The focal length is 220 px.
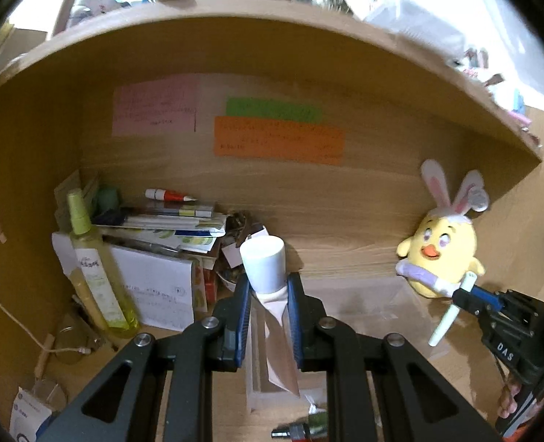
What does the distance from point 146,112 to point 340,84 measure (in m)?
0.297

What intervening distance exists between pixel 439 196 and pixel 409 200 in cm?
7.0

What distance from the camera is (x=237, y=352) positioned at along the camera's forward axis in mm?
66

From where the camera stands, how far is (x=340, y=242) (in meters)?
0.430

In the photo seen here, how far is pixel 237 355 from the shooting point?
0.064m

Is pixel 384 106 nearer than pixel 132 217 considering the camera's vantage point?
No

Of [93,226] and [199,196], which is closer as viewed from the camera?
[93,226]

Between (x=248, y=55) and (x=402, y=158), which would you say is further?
(x=402, y=158)

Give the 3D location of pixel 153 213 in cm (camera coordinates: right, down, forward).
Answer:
(-17.1, -1.2, 29.1)

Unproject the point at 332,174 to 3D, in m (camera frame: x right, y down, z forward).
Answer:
(0.102, -0.079, 0.364)

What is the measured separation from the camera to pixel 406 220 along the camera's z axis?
428mm

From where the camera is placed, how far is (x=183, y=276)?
23.1 cm

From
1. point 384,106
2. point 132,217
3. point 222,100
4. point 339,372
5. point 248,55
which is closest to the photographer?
point 339,372

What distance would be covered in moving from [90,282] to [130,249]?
0.232ft

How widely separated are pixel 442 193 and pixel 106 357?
25.32 inches

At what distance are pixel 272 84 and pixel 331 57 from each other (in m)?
0.108

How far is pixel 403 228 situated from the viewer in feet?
1.434

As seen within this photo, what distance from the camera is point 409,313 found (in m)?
0.337

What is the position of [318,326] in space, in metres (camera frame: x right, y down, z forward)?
(0.017, 0.038, 0.074)

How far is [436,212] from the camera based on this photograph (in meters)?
0.361

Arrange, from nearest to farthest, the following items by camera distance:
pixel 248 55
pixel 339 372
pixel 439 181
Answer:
pixel 339 372 < pixel 248 55 < pixel 439 181

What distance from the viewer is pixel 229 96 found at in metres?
0.288

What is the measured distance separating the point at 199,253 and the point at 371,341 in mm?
244
